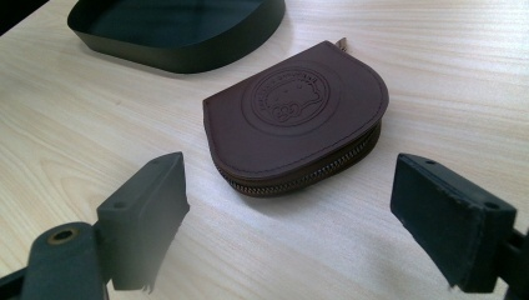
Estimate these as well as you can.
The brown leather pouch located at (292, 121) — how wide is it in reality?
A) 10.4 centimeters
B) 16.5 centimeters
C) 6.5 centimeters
A) 10.4 centimeters
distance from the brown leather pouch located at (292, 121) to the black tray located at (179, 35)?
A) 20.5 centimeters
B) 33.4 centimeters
A) 20.5 centimeters
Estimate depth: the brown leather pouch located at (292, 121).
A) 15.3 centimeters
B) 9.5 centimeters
A) 15.3 centimeters
